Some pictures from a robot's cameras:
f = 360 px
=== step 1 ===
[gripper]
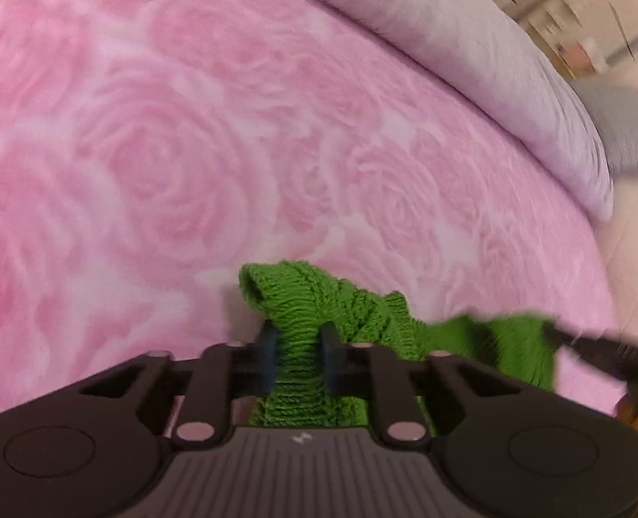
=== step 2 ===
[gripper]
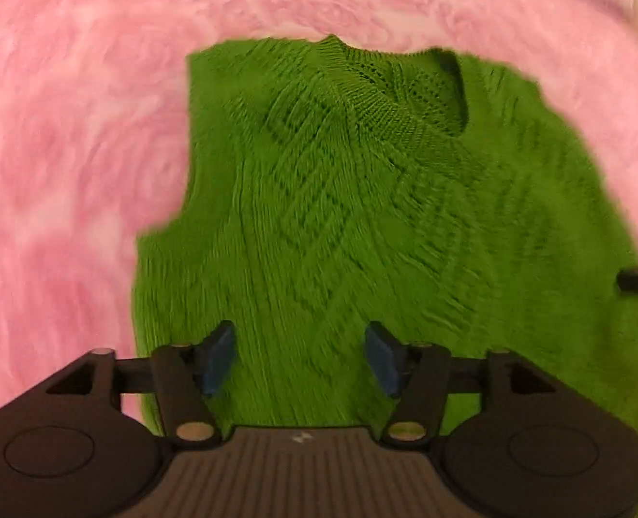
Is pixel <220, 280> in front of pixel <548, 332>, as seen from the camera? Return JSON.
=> {"value": true}
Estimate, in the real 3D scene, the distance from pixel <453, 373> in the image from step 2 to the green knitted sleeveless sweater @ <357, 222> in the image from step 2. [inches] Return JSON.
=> {"value_in": 4.7}
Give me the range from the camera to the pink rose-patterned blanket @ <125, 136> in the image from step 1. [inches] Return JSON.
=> {"value_in": 6.9}
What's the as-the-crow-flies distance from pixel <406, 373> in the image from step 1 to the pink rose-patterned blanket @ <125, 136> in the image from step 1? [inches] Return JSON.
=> {"value_in": 7.3}
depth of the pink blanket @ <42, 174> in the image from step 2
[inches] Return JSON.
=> {"value_in": 7.5}
